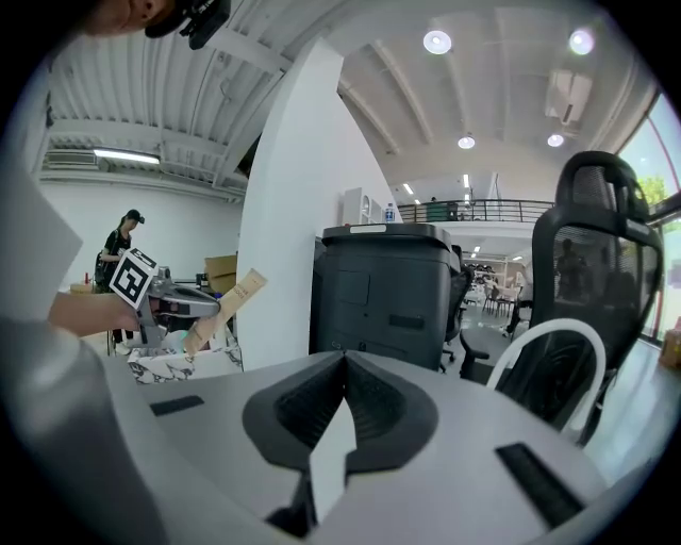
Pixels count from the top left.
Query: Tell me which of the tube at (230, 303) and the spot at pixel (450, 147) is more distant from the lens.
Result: the spot at pixel (450, 147)
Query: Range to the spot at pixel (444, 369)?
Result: around 1.158 m
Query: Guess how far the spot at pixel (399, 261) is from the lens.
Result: around 0.524 m
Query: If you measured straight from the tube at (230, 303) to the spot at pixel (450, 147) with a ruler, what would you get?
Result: around 6.263 m
